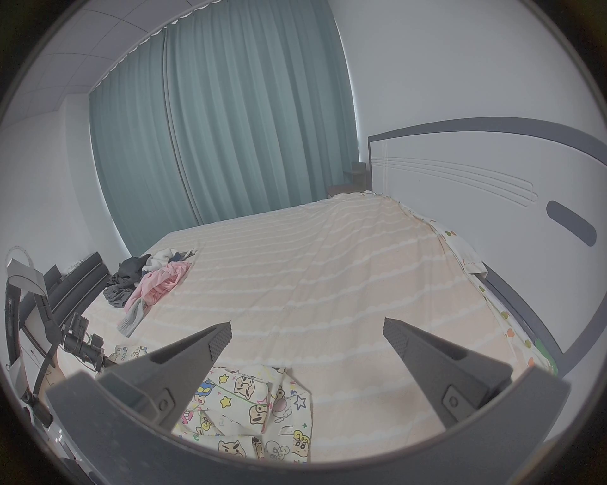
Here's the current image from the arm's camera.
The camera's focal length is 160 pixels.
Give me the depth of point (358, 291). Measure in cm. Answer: 38.0
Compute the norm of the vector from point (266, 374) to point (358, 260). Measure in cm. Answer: 35.8
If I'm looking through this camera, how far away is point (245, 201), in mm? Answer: 1557
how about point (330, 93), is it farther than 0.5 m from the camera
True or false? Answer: True.
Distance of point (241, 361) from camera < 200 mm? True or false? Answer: False.
